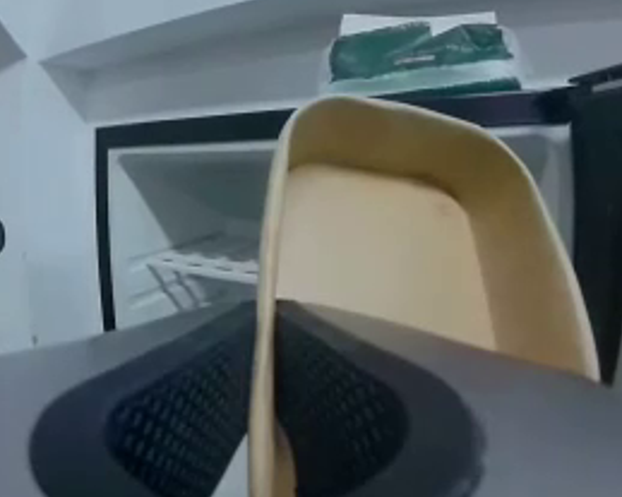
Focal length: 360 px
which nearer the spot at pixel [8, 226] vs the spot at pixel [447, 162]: The spot at pixel [447, 162]
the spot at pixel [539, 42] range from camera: 0.478 metres
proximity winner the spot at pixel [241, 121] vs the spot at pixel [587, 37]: The spot at pixel [241, 121]
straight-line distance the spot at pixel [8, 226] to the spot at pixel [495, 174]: 1.089 metres
